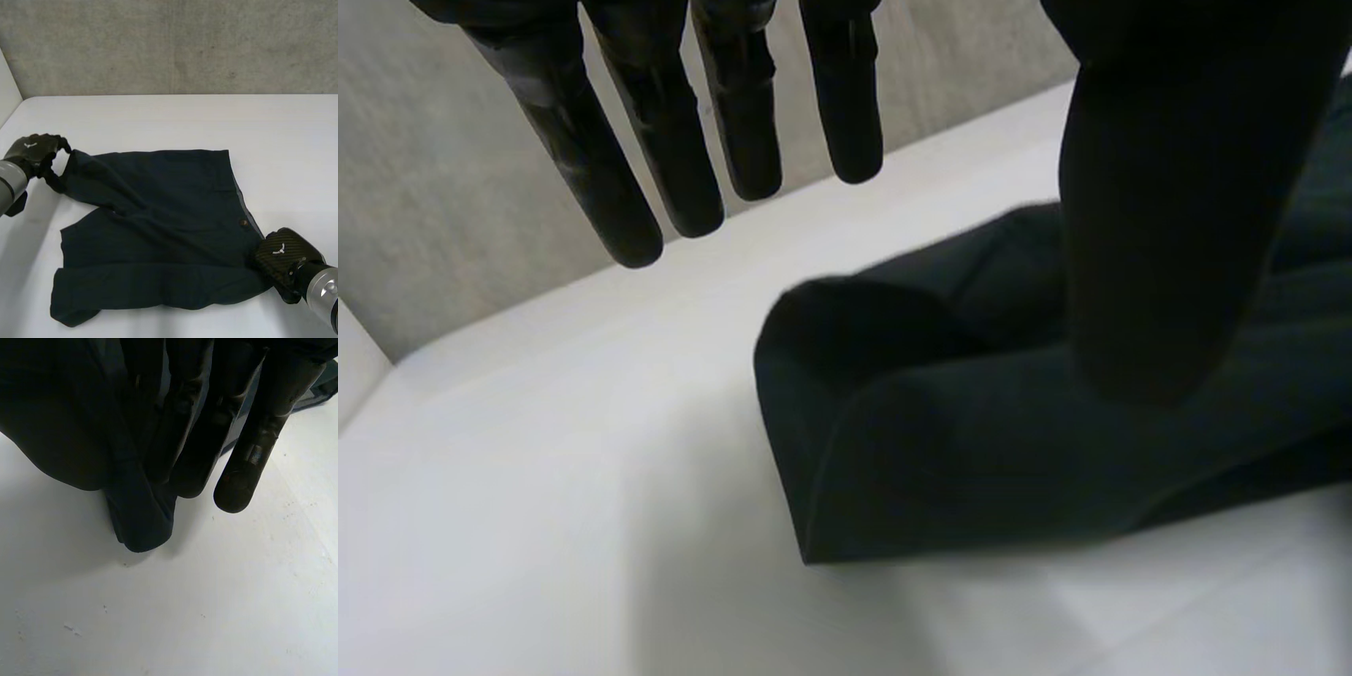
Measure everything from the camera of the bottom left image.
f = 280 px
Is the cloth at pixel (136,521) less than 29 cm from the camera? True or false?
true
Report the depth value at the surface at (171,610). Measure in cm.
13.7 cm
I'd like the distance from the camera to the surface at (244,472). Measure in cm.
11.4 cm
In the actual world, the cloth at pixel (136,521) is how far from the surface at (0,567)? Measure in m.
0.057 m
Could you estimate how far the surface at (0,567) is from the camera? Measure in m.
0.106 m
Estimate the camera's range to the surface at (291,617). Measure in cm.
17.8 cm
